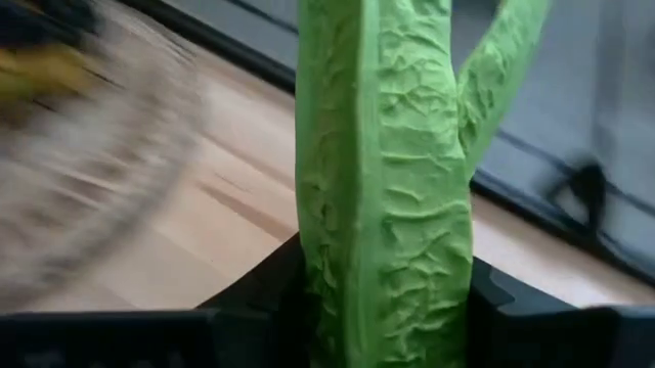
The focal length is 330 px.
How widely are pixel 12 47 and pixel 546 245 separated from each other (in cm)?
44.5

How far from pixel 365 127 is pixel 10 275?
249 mm

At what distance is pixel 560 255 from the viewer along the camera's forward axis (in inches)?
11.69

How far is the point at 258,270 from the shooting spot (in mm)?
74

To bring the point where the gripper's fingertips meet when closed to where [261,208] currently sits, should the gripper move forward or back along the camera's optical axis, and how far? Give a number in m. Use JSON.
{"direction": "forward", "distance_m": 0.152}

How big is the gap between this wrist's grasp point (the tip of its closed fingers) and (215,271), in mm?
155

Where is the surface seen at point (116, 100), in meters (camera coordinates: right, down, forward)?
(-0.192, -0.073, 0.290)

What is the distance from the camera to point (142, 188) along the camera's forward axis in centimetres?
24.8

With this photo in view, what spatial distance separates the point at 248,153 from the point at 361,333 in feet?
0.793

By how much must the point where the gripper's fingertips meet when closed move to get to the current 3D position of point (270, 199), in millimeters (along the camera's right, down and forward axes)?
(-61, -6, 158)

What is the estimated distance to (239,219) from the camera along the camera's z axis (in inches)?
9.91

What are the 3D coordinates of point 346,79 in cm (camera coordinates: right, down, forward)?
(0.3, -2.3, 7.2)

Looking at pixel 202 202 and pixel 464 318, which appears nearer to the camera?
pixel 464 318

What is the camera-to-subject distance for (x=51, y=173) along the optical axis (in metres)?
0.242

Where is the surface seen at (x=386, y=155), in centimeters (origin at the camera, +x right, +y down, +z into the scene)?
(1.1, -0.6, 6.9)

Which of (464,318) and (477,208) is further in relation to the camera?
(477,208)

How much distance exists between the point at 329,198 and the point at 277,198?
0.652 feet

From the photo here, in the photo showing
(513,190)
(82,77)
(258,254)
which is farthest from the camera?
(513,190)

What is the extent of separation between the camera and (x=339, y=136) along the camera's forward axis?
0.073m

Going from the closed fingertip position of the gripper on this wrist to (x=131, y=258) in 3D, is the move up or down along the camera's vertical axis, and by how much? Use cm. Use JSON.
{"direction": "down", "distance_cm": 3.1}

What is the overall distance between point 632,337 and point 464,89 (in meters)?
0.071

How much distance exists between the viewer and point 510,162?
350mm

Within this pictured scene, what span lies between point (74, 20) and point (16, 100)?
0.269 feet

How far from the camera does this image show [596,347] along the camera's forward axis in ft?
0.128

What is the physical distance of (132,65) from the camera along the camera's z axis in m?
0.315

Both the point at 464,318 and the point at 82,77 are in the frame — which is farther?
the point at 82,77

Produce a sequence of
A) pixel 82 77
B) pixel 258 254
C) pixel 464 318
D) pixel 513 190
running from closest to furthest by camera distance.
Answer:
1. pixel 464 318
2. pixel 258 254
3. pixel 82 77
4. pixel 513 190
